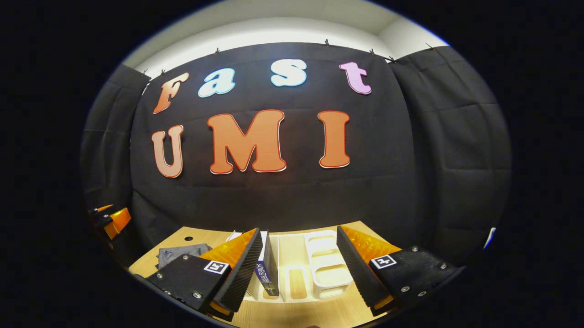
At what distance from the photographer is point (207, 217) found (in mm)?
663

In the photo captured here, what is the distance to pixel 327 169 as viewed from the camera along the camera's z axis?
0.677m

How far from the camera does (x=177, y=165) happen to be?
1.934 ft

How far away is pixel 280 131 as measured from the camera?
628 millimetres

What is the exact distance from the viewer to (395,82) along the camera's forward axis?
24.49 inches

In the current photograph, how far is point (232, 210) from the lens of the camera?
2.177 feet

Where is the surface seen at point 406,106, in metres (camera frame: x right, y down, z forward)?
(0.738, -0.454, 0.647)

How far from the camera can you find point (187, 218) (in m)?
0.653

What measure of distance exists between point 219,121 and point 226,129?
6.0 centimetres

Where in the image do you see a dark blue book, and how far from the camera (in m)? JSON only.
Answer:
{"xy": [268, 269], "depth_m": 0.266}

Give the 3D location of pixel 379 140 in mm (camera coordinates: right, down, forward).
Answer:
(468, -171, 676)

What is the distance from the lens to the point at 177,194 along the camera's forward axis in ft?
2.046

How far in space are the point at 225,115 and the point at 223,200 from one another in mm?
462

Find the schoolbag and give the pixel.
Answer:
(178,254)

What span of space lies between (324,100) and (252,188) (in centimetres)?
58.7

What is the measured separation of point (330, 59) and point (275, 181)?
84.1 cm
